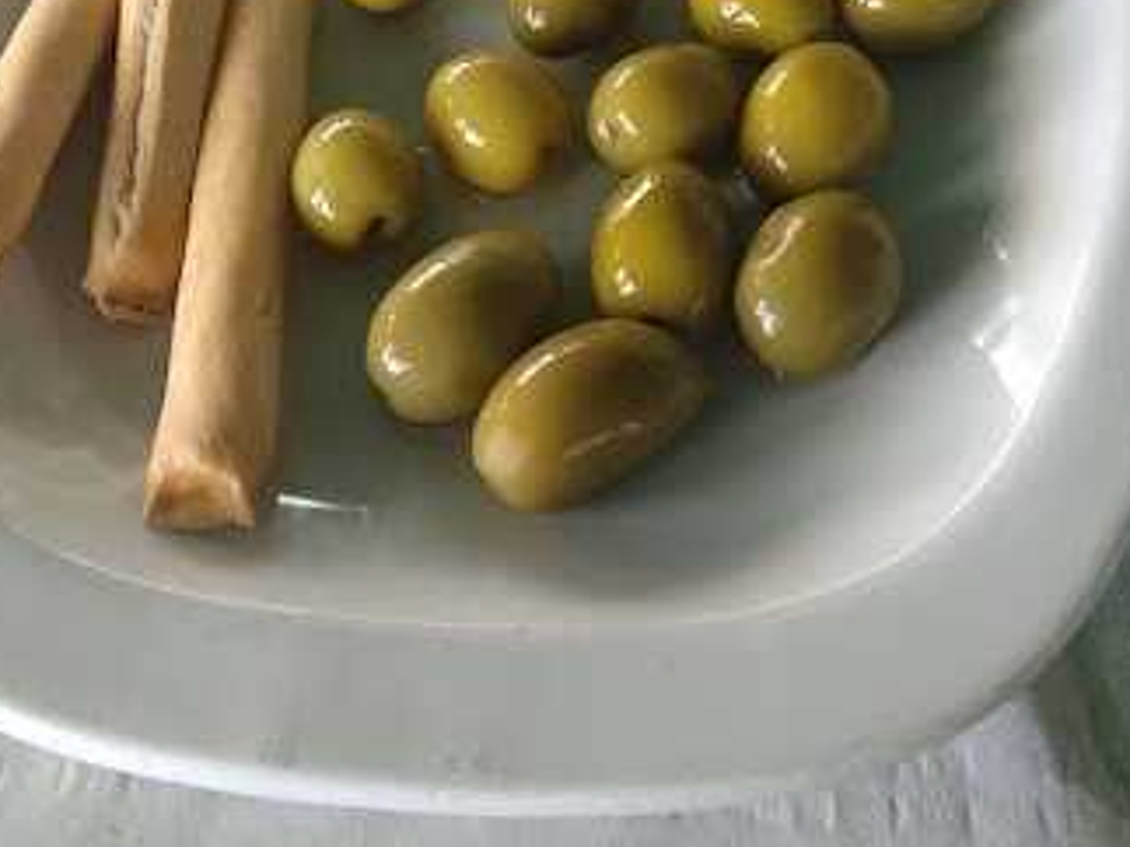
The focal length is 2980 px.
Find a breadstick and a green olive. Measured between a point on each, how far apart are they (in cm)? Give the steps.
Breadstick: pixel (253, 124), depth ≈ 43.2 cm
Green olive: pixel (585, 411), depth ≈ 39.1 cm
Difference in the image plane ≈ 5.9 cm
Depth difference = 43.2 - 39.1 = 4.1 cm
Straight-line distance = √(difference in the image plane² + depth difference²) = √(5.9² + 4.1²) = 7.2 cm
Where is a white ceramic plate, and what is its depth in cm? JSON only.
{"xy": [393, 523], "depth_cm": 39.9}
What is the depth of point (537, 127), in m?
0.430
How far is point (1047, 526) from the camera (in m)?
0.368
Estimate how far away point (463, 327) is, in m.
0.402
